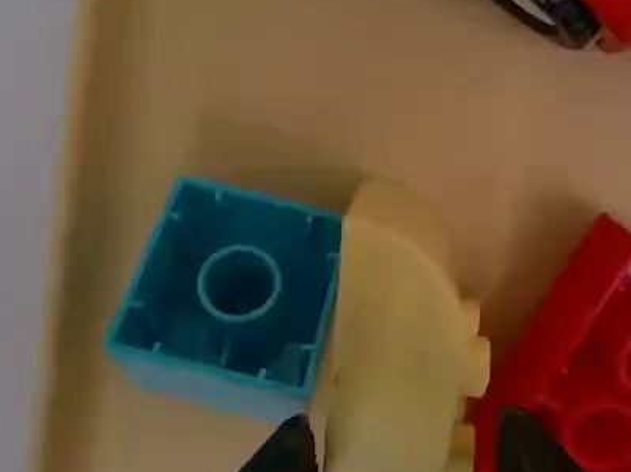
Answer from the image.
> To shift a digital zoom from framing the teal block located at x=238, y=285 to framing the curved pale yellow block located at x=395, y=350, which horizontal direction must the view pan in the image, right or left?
right
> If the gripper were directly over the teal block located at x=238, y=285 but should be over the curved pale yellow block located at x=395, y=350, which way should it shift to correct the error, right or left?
right
